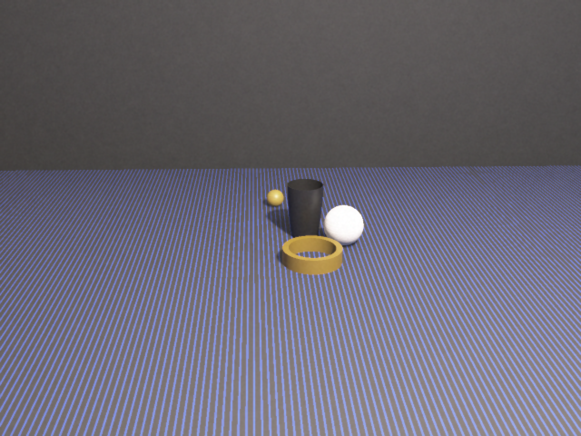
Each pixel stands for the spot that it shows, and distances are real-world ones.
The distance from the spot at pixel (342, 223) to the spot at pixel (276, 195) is 0.224 m.
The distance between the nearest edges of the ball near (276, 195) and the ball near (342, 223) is 0.163 m.
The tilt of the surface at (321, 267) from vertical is 0 degrees.
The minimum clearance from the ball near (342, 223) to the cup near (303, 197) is 0.013 m.
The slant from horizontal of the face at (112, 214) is 0 degrees.
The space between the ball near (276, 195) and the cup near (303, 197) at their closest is 0.107 m.
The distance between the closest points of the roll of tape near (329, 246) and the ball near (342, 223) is 0.009 m.
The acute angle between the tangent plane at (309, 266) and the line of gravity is 0 degrees.
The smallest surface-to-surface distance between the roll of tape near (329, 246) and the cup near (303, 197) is 0.033 m.
